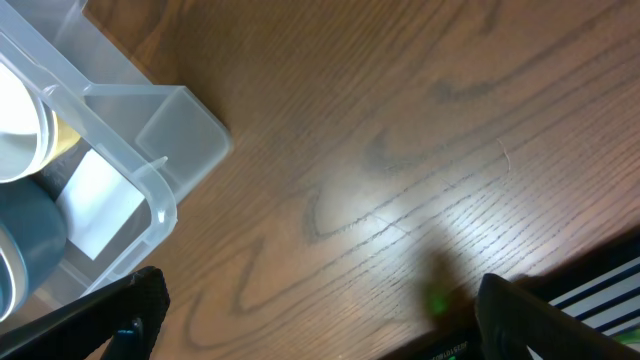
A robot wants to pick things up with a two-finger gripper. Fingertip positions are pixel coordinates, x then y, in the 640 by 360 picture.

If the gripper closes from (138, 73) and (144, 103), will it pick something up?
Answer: No

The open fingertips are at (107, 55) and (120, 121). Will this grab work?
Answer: Yes

